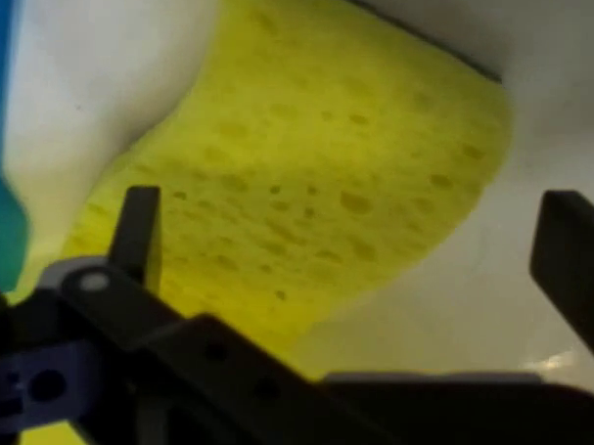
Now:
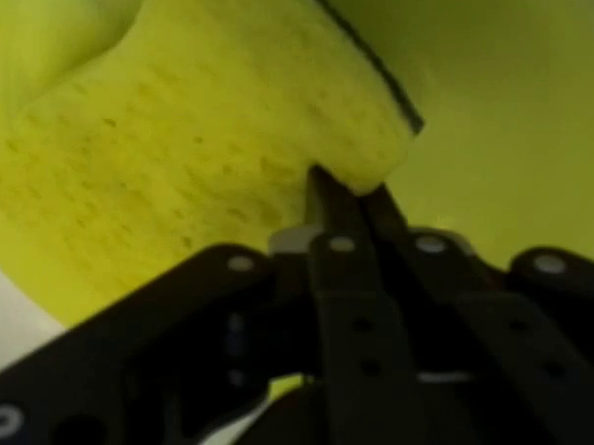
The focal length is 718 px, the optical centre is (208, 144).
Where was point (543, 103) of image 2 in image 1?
hidden
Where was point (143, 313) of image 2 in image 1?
on the gripper
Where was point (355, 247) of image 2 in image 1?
on the gripper
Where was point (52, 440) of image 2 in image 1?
on the gripper
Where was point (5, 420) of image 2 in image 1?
on the gripper
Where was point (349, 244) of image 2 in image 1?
on the gripper
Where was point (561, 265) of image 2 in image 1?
on the gripper
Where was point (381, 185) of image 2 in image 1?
on the gripper
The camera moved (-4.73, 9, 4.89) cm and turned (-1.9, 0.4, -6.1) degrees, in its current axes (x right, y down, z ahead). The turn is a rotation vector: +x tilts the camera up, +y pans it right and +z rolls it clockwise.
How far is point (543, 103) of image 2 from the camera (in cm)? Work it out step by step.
Same point in image 1: hidden, so can't triangulate
Depth by eye ≈ 18.4 cm
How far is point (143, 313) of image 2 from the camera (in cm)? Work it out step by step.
Same point in image 1: it moves with the camera, so can't triangulate
Depth by eye ≈ 10.7 cm
